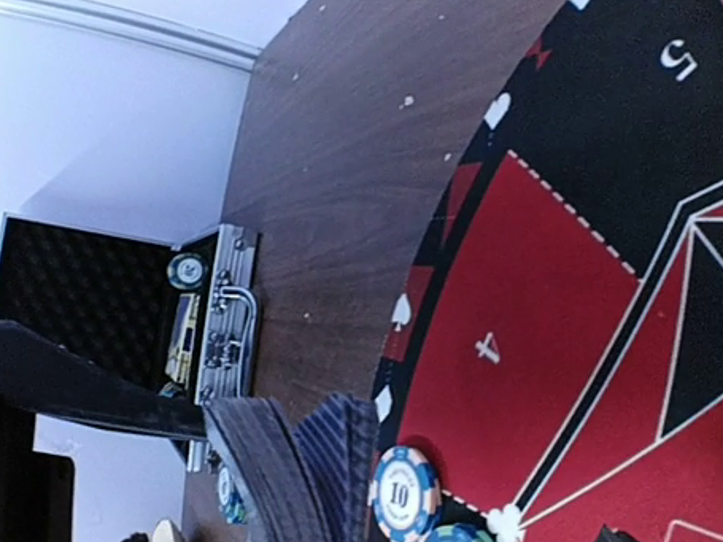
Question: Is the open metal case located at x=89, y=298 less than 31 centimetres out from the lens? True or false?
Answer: false

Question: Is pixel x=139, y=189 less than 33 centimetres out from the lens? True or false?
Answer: false

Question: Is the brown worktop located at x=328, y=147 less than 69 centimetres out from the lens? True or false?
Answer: true

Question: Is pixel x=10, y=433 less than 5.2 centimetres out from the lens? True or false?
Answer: false

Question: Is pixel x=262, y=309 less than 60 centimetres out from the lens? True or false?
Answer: true

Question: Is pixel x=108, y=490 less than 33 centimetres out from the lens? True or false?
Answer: false

